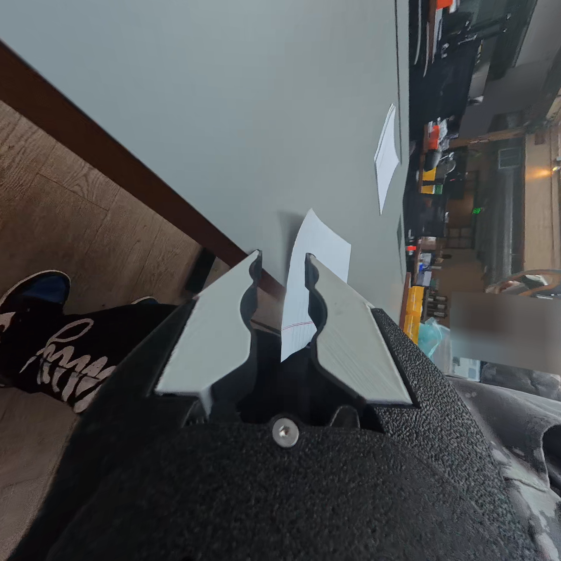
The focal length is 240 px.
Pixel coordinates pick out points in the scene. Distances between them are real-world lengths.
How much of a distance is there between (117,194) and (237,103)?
81.5 cm

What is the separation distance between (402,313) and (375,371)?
199.1 centimetres

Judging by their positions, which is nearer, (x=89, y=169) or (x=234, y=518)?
(x=234, y=518)

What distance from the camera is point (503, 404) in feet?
0.90

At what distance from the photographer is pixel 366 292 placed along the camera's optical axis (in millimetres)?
483

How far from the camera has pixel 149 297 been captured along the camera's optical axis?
2.827 ft

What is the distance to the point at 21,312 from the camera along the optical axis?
1.841 feet

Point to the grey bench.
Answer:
[242,106]

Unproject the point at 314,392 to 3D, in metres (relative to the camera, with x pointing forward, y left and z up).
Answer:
(0.076, -0.011, -0.036)

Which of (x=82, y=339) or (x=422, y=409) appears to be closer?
(x=422, y=409)

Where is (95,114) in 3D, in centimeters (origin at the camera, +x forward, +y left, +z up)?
(7.4, 5.8, 5.2)

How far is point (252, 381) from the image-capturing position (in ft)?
0.26

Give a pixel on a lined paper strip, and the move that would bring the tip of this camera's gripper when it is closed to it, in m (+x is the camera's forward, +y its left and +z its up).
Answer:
(318, 240), offset (0.075, -0.037, 0.025)

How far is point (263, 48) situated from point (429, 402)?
191 millimetres

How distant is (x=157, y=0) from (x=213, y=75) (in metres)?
0.03

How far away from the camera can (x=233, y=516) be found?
4.0 cm

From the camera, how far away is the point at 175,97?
9.5cm

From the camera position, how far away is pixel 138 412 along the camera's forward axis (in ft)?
0.19

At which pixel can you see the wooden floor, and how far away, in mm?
[60,188], 630 mm

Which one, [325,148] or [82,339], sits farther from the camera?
[82,339]
